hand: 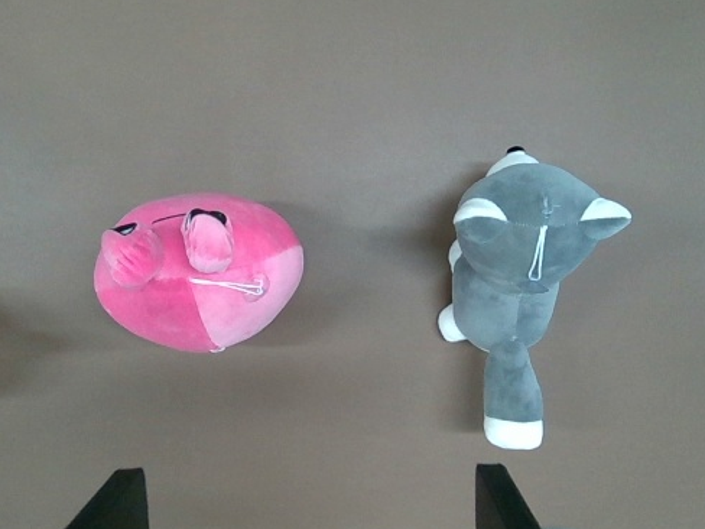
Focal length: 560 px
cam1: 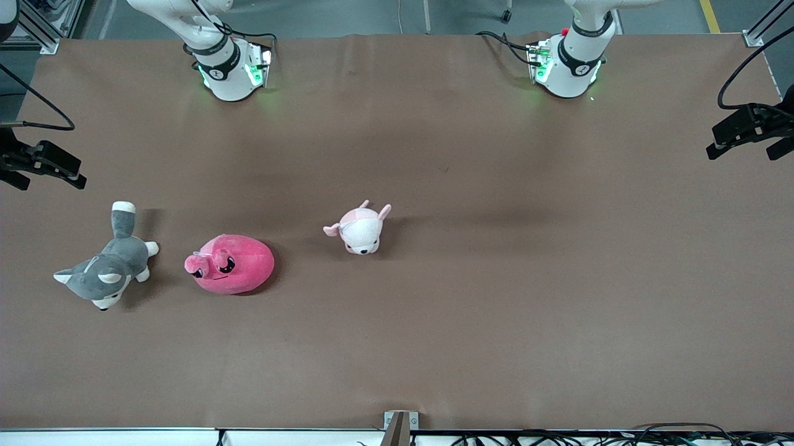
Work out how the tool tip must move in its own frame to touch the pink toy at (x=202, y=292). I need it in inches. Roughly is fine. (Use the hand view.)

To get to the pink toy at (x=202, y=292): 4 inches to the left, 0 inches up and 11 inches forward.

